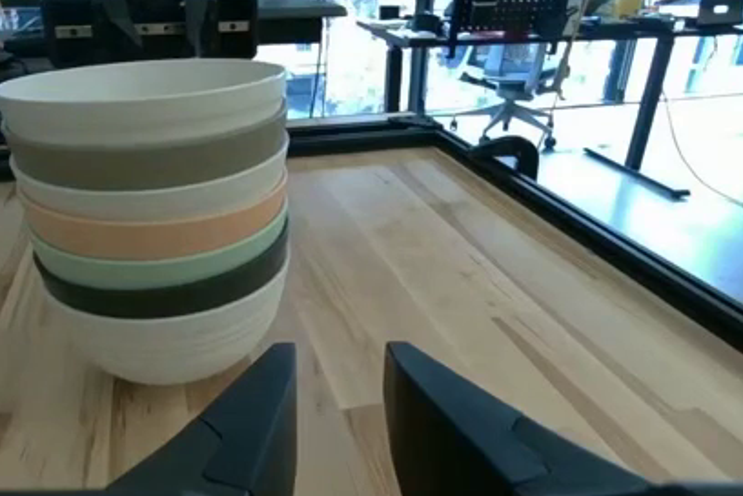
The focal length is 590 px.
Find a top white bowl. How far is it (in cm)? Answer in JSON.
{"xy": [141, 103], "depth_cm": 25.0}
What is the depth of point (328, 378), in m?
0.380
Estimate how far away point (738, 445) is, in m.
0.323
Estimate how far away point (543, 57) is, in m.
3.503
